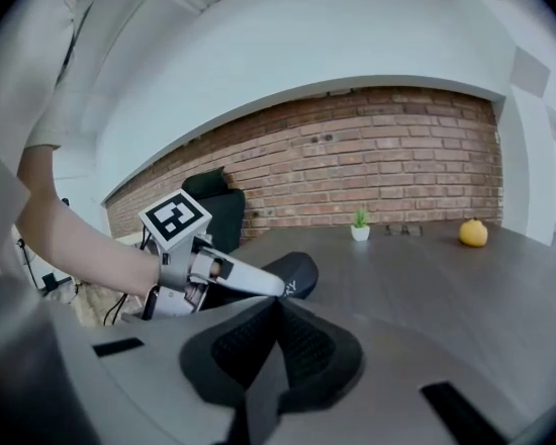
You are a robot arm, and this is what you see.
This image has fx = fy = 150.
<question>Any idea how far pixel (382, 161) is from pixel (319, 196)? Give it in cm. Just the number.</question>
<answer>35</answer>
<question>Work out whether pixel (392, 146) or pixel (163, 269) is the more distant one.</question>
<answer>pixel (392, 146)</answer>
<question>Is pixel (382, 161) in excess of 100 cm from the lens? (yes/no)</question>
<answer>No.</answer>
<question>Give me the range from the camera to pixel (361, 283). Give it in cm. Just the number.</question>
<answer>28</answer>
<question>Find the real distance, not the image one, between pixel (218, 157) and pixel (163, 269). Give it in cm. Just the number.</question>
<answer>96</answer>
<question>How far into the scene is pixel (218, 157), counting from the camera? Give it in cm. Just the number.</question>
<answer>91</answer>
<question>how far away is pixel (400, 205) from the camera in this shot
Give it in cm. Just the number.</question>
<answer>61</answer>
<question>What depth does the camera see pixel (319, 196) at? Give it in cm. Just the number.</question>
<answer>75</answer>
